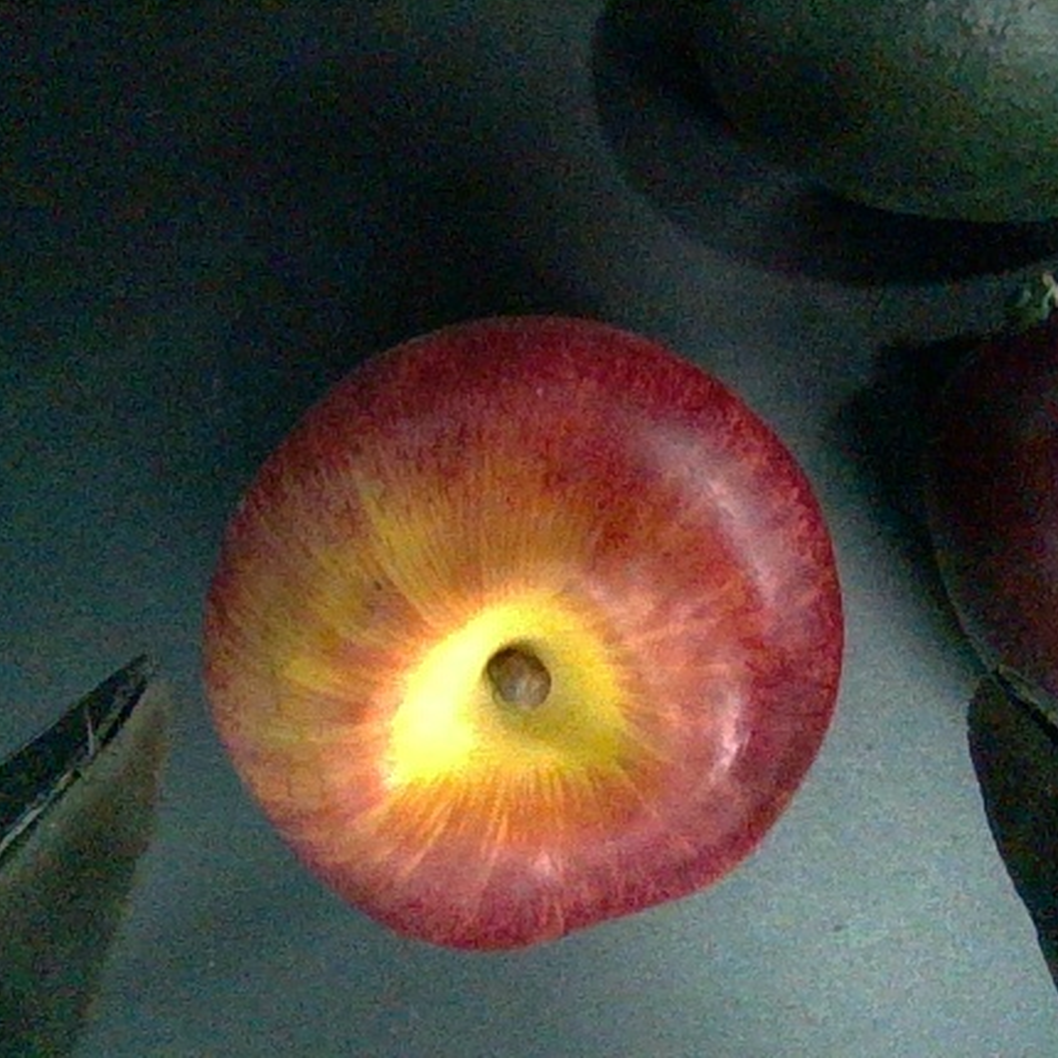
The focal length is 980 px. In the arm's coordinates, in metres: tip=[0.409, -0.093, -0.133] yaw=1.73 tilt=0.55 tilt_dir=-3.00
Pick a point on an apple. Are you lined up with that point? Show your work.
Apple: pixel (525, 628)
Where the gripper would land: (561, 692)
Error right in the image ≈ -0.004 m
Error up in the image ≈ 0.008 m
Image right, in the arm's axes = (cos(yaw), sin(yaw)) = (cos(1.73), sin(1.73)) = (-0.159, 0.987)
Image up, in the arm's axes = (-sin(yaw), cos(yaw)) = (-0.987, -0.159)
Move = error right · image right + error up · image up = -0.004 · (-0.159, 0.987) + 0.008 · (-0.987, -0.159) = (-0.007, -0.005) m
Goal = tip + move = (0.409, -0.093) + (-0.007, -0.005) = (0.402, -0.098) m
Distance to move = √((-0.007)² + (-0.005)²) = 0.009 m
Lined up (within 0.02 m)? 0.009 < 0.02, so yes
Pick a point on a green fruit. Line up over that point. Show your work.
Green fruit: pixel (980, 25)
Where the gripper would land: (561, 692)
Error right in the image ≈ 0.048 m
Error up in the image ≈ 0.076 m
Image right, in the arm's axes = (cos(yaw), sin(yaw)) = (cos(1.73), sin(1.73)) = (-0.159, 0.987)
Image up, in the arm's axes = (-sin(yaw), cos(yaw)) = (-0.987, -0.159)
Move = error right · image right + error up · image up = 0.048 · (-0.159, 0.987) + 0.076 · (-0.987, -0.159) = (-0.083, 0.035) m
Goal = tip + move = (0.409, -0.093) + (-0.083, 0.035) = (0.326, -0.058) m
Distance to move = √((-0.083)² + 0.035²) = 0.090 m
Lined up to begin with (within 0.02 m)? 0.090 ≥ 0.02, so no
